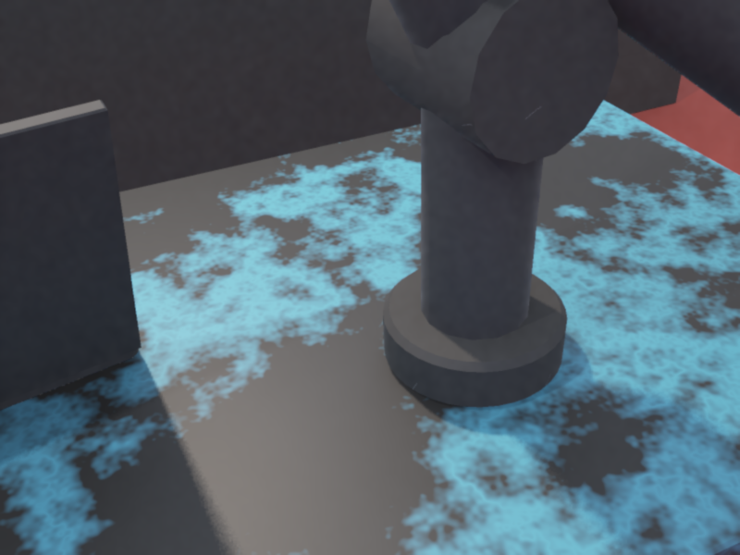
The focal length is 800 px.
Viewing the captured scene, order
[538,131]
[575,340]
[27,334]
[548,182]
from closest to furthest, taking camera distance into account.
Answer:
1. [538,131]
2. [27,334]
3. [575,340]
4. [548,182]

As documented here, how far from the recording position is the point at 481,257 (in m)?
0.428

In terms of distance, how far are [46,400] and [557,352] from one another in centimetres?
30.8

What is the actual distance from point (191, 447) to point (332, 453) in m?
0.080

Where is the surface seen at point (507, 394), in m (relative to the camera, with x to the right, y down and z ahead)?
(0.079, 0.067, 0.456)

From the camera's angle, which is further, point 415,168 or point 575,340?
point 415,168

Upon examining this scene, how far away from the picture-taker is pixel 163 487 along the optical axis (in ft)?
1.393

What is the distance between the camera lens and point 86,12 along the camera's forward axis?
80.6cm

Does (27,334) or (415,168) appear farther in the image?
(415,168)

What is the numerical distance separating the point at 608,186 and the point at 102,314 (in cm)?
42.6

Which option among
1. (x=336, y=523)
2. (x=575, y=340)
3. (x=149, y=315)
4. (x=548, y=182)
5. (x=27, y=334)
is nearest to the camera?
(x=336, y=523)

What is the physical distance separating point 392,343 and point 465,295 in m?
0.058

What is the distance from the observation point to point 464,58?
344 mm

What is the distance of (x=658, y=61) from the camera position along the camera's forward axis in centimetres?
241.3

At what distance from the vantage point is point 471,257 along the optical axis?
429 millimetres

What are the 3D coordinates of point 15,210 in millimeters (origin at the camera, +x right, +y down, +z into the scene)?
(-166, -31, 372)

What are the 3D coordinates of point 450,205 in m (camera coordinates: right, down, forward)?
(0.042, -0.037, 0.415)

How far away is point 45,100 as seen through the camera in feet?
2.735

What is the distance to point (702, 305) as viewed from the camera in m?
0.535

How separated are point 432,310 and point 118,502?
0.201m

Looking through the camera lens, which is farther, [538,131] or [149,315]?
[149,315]

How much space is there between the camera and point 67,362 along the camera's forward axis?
1.568 ft

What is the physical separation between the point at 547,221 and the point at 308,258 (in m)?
0.191
